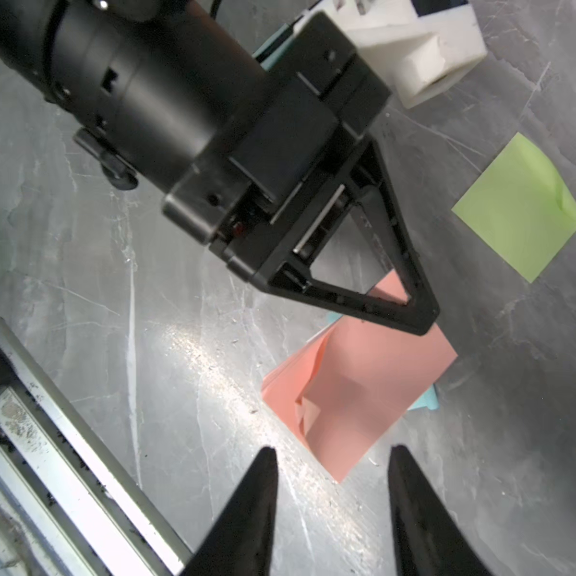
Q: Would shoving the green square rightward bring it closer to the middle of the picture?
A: no
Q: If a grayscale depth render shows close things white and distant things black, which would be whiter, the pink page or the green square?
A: the pink page
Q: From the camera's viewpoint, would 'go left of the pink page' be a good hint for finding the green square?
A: no
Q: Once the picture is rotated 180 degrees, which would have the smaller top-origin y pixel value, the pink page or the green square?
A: the pink page
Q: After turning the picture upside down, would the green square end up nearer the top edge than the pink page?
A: no
